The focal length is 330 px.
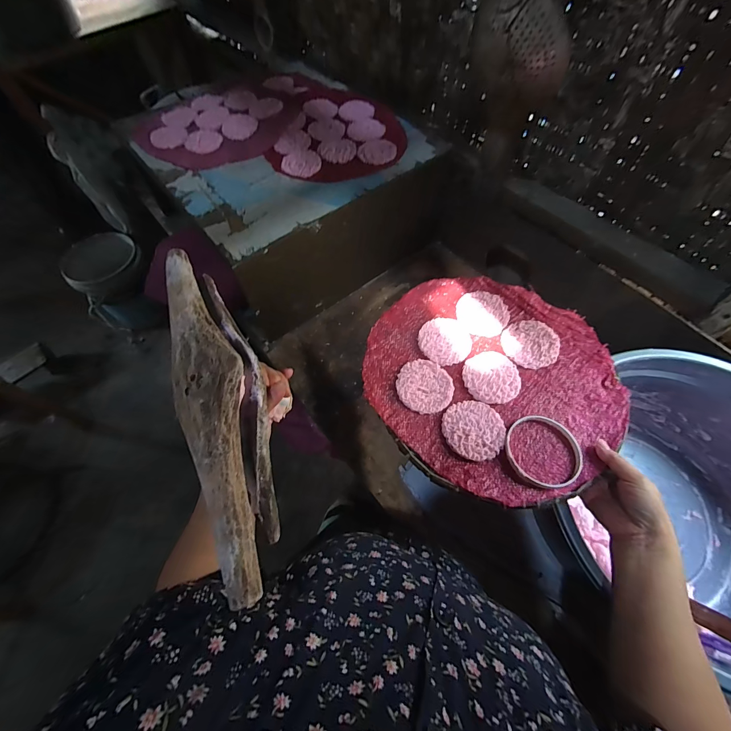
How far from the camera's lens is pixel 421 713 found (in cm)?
20.0

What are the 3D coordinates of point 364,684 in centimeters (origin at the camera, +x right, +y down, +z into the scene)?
(-0.1, 19.7, 20.6)

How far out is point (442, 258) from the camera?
87.8cm

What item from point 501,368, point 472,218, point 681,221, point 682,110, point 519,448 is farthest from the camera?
point 472,218

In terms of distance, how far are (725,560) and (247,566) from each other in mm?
746

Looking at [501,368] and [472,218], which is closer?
[501,368]

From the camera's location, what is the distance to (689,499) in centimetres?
58.6

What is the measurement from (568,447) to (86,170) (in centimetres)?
197.9

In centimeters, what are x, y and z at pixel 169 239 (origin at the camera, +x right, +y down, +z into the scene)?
(-55.1, -35.4, 94.1)

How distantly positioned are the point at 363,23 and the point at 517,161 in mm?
578

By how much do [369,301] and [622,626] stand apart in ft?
2.23

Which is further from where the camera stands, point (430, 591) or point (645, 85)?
point (645, 85)

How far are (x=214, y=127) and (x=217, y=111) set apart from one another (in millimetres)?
63

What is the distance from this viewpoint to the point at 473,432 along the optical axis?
1.412ft

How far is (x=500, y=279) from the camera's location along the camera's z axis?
83.2cm

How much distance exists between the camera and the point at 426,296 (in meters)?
0.54

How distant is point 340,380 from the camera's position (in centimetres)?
70.1

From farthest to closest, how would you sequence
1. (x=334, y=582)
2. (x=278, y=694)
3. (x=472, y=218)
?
(x=472, y=218) → (x=334, y=582) → (x=278, y=694)

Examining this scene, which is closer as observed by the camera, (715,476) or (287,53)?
(715,476)

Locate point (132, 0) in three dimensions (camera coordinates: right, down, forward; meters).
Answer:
(-0.946, -1.486, 1.358)

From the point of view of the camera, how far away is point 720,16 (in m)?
0.47

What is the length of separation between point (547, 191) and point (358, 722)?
916 millimetres

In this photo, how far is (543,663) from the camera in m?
0.28
